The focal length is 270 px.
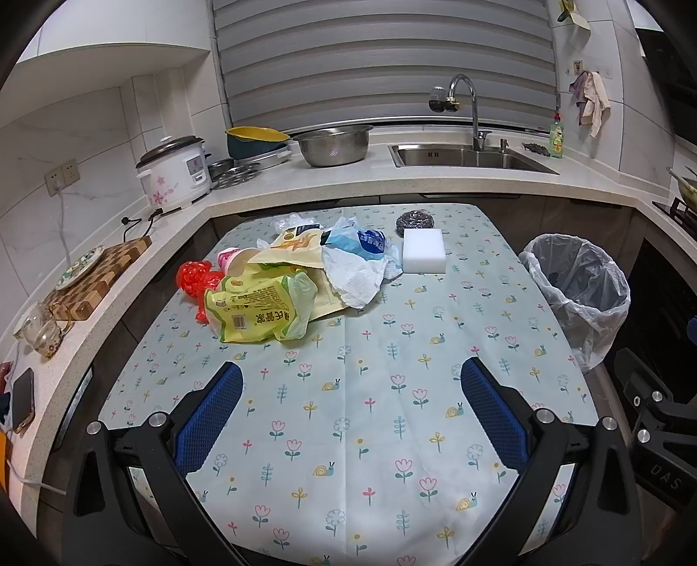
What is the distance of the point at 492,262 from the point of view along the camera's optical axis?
41.5 cm

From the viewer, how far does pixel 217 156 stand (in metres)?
1.11

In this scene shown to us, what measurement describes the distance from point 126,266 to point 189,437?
60.8cm

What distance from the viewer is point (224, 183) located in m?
0.88

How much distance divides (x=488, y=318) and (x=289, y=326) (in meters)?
0.26

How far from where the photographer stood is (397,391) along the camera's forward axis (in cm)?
26.4

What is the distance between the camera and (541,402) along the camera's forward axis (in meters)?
0.21

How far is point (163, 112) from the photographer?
88.0 cm

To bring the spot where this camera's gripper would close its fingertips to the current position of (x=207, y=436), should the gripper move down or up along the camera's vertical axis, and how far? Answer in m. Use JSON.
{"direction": "down", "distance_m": 0.021}

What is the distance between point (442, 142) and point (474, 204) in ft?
1.87

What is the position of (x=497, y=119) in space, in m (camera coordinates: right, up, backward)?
(0.713, 0.785, -0.974)

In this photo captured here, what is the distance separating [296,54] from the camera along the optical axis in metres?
0.86

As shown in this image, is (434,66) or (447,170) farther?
(434,66)

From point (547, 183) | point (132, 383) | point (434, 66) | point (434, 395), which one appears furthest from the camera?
point (434, 66)

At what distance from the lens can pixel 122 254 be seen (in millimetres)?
469

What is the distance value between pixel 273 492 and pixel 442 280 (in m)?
0.36

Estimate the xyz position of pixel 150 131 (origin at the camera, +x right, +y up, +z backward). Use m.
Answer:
(-0.929, 0.706, -0.839)

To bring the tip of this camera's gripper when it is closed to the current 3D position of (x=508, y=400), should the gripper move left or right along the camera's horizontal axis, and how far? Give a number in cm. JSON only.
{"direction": "right", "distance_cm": 5.5}

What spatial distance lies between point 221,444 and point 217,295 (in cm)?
19.2

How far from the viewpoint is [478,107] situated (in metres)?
0.95

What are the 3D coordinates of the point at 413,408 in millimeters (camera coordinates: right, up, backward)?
(65, -127, -245)

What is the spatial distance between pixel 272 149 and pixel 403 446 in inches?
41.92

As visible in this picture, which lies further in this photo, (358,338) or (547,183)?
(547,183)

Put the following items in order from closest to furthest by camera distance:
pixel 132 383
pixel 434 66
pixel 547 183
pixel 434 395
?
pixel 434 395 < pixel 132 383 < pixel 547 183 < pixel 434 66

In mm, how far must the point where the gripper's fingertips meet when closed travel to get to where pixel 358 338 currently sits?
205

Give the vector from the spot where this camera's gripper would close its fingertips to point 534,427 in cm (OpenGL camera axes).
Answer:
(5.8, -1.1, 7.0)

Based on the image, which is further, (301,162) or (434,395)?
(301,162)
